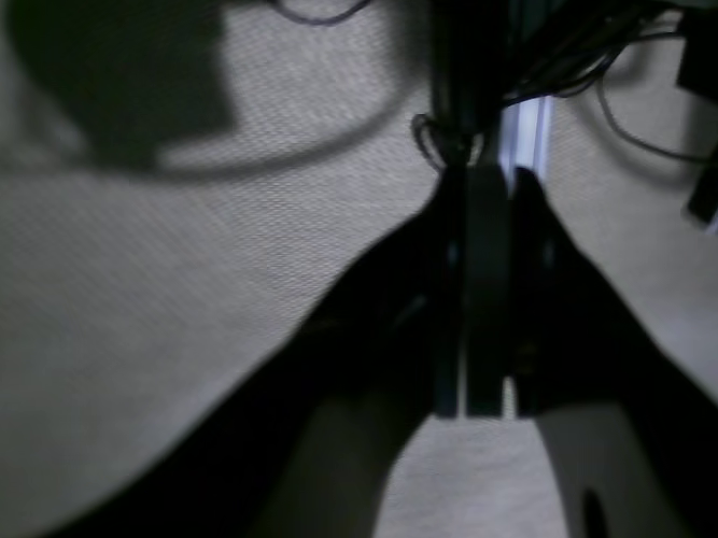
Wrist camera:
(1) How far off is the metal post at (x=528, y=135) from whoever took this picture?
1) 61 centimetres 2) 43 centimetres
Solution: 1
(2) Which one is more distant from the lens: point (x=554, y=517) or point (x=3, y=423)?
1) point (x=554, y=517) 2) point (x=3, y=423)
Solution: 1
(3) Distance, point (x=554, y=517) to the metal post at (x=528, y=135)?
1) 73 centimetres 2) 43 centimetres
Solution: 1
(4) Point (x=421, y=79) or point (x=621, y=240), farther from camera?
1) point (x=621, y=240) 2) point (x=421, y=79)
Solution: 1
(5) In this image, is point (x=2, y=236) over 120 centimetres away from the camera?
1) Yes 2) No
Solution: 2
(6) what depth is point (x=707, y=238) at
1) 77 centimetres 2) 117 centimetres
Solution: 1
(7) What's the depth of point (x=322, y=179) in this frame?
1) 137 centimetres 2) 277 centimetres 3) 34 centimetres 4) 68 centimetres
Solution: 4
